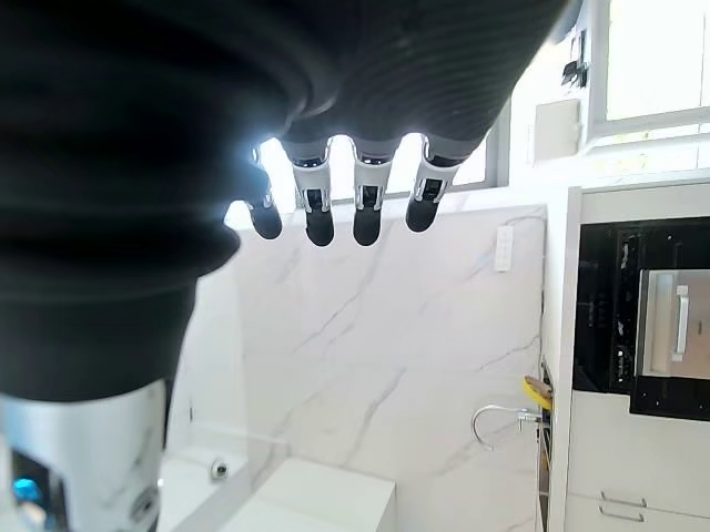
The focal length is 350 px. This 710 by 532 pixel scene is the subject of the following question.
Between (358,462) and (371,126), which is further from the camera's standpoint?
(358,462)

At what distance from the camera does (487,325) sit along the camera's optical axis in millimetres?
1111

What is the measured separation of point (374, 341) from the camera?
4.060 ft

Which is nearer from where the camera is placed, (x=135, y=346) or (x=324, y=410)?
(x=135, y=346)

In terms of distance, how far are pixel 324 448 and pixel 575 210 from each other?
1.147m

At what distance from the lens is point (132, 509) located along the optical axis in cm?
6.8

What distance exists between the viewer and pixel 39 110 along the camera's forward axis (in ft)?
0.144

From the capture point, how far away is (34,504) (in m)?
0.061

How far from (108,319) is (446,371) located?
1216mm

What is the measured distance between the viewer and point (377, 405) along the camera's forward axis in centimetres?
126.2

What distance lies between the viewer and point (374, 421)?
127.5cm

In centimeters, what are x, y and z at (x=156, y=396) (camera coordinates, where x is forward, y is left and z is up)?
(6.9, 3.5, -2.2)

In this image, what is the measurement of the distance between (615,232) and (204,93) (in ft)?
3.365

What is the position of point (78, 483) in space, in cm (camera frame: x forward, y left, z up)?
(6.2, 4.6, -3.5)

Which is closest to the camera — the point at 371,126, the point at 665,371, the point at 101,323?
the point at 101,323

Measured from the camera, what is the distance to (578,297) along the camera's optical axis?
0.859 metres

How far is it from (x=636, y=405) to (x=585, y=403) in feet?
0.357

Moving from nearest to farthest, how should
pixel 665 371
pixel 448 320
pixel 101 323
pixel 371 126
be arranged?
pixel 101 323 < pixel 371 126 < pixel 665 371 < pixel 448 320

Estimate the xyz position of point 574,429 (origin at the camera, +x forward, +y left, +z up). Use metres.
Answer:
(0.884, -0.593, -0.369)

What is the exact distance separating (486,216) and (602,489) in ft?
2.568

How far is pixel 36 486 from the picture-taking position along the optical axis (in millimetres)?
61
